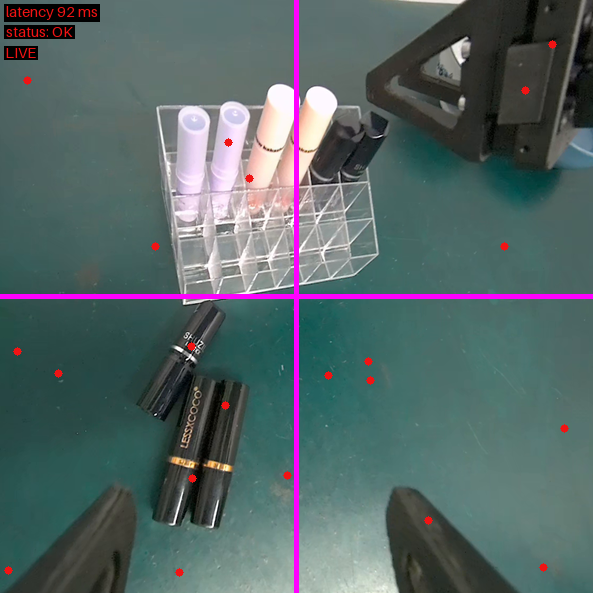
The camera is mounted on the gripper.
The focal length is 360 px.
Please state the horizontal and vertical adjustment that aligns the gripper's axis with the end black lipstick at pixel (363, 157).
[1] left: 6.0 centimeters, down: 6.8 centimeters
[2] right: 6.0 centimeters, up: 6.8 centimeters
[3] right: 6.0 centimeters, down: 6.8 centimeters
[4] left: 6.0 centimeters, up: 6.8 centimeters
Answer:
[2] right: 6.0 centimeters, up: 6.8 centimeters
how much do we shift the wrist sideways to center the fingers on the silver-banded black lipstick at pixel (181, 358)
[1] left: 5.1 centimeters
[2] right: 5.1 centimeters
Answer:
[1] left: 5.1 centimeters
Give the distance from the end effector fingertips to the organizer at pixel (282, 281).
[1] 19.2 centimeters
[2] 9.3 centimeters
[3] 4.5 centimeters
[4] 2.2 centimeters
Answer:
[1] 19.2 centimeters
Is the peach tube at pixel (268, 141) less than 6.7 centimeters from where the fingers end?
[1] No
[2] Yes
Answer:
[1] No
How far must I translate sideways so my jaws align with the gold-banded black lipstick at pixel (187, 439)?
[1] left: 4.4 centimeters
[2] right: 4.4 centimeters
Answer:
[1] left: 4.4 centimeters
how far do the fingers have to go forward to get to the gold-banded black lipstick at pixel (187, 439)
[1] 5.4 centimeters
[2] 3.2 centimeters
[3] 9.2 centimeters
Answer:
[3] 9.2 centimeters
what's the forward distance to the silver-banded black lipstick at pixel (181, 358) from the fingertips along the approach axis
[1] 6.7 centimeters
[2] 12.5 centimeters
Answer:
[2] 12.5 centimeters
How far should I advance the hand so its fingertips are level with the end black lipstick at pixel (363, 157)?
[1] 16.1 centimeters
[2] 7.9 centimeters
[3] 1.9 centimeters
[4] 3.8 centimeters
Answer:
[1] 16.1 centimeters
